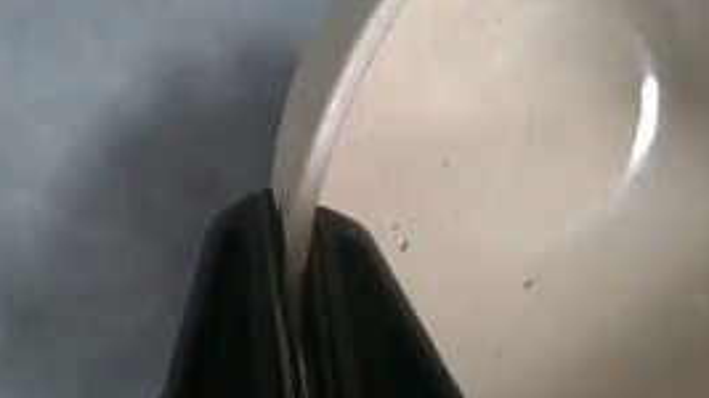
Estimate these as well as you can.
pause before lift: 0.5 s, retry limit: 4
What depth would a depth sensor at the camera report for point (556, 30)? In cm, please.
16.7 cm
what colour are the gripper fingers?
black
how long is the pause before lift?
the pause before lift is 0.5 s.
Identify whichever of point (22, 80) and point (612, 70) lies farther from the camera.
Point (22, 80)
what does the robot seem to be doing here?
gripping a dish by its rim
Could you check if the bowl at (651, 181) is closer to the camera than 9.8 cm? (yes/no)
No
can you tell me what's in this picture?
two black gripper fingers are closed around the rim of a shiny, pale dish with a few dark specks in it, over a grey surface.
